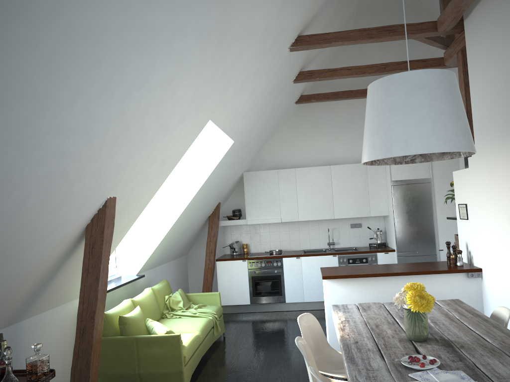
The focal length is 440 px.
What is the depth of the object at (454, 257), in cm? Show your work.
Endpoints: (454, 246), (454, 265)
Real size ~ 21.7 cm
Apparent size = 265 - 246 = 19 px
Depth = focal length * real size / apparent size = 440 * 21.7 / 19 = 502.5 cm
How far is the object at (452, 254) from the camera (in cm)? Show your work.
Endpoints: (449, 241), (451, 265)
Real size ~ 28.4 cm
Apparent size = sqrt((451 - 449)**2 + (265 - 241)**2) = 24 px
Depth = focal length * real size / apparent size = 440 * 28.4 / 24 = 520.7 cm
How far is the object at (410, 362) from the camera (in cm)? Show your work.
Endpoints: (391, 360), (425, 364)
Real size ~ 18.6 cm
Apparent size = sqrt((425 - 391)**2 + (364 - 360)**2) = 34 px
Depth = focal length * real size / apparent size = 440 * 18.6 / 34 = 240.7 cm
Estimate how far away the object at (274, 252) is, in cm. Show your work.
Endpoints: (268, 252), (282, 252)
Real size ~ 25.2 cm
Apparent size = 282 - 268 = 14 px
Depth = focal length * real size / apparent size = 440 * 25.2 / 14 = 792.0 cm
